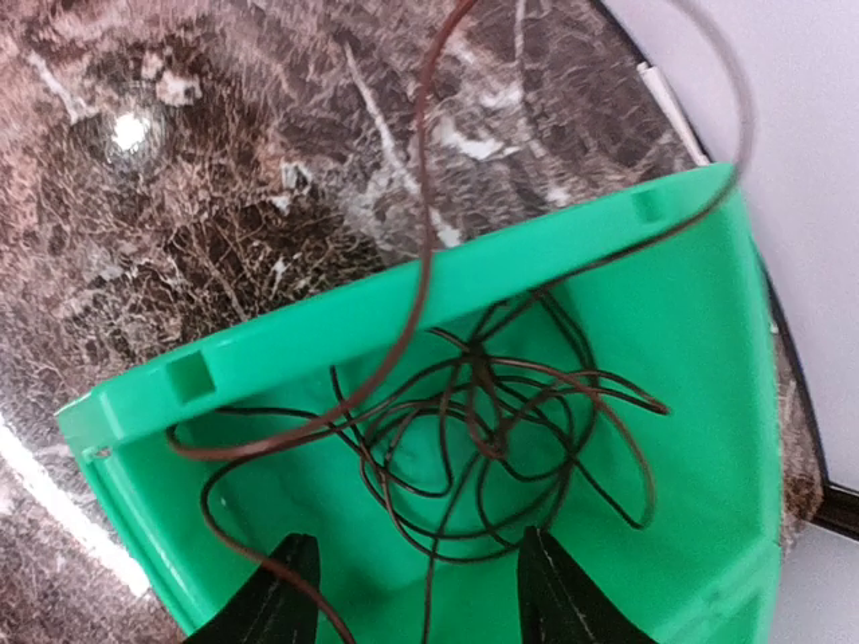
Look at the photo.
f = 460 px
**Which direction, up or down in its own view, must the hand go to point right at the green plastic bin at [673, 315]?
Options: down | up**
up

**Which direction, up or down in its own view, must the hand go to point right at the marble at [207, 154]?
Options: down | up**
up

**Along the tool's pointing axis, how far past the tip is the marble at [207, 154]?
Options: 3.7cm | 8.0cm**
8.0cm

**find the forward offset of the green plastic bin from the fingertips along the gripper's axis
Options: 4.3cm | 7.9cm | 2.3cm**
4.3cm

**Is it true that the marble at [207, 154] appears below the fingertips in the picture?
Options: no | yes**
no

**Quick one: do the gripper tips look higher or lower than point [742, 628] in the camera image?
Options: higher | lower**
higher

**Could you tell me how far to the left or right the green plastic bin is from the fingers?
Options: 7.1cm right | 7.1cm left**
7.1cm right

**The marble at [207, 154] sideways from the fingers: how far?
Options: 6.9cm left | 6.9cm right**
6.9cm left

